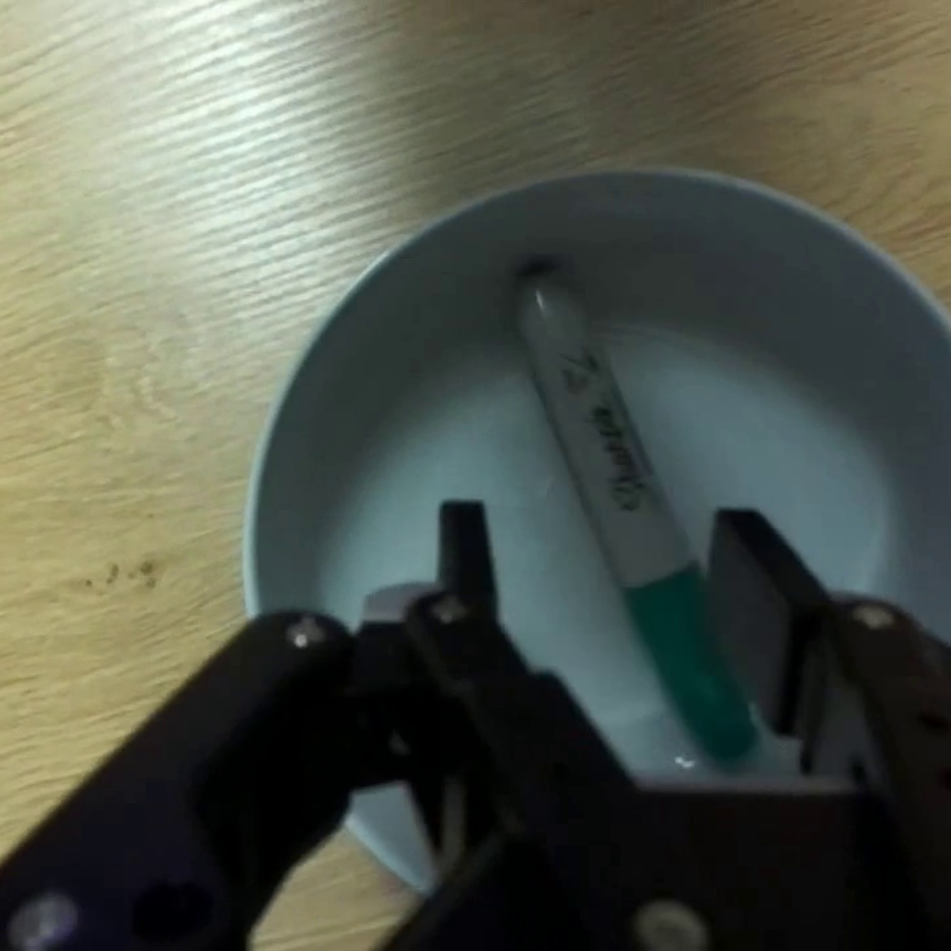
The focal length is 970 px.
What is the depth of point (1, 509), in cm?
30.0
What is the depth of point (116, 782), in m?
0.09
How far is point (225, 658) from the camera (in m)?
0.12
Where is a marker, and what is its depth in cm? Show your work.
Location: (647, 552)
Edges: (524, 270), (738, 757)
Size in the image = √((738 − 524)² + (757 − 270)²) = 532 px
Actual size ≈ 14.9 cm
Distance from the camera = focal length × actual size / size in the image = 970 × 14.9 / 532 = 27.2 cm
